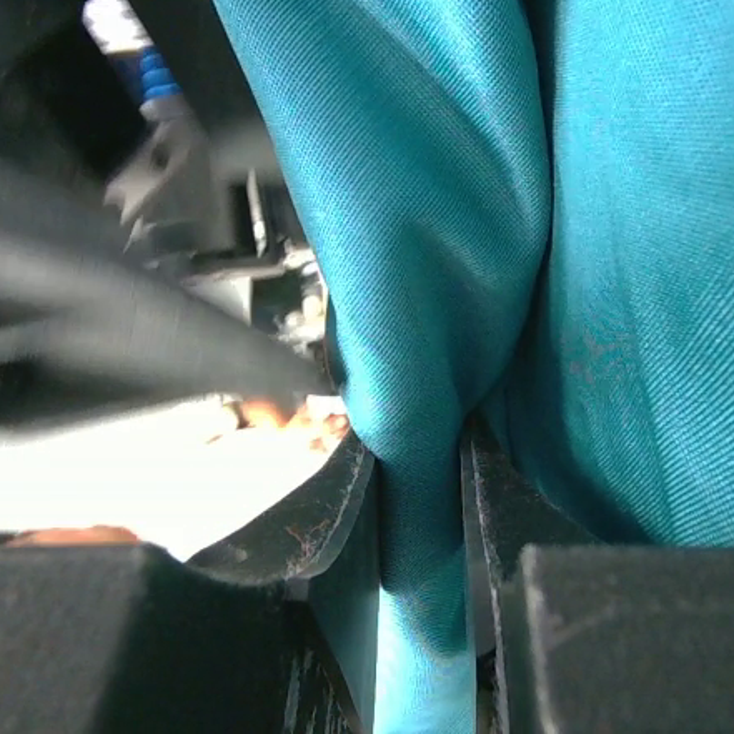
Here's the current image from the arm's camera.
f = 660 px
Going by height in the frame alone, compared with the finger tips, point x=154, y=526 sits lower.
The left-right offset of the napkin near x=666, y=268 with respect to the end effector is 1.4 in right.
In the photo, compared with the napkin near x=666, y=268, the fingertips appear lower.
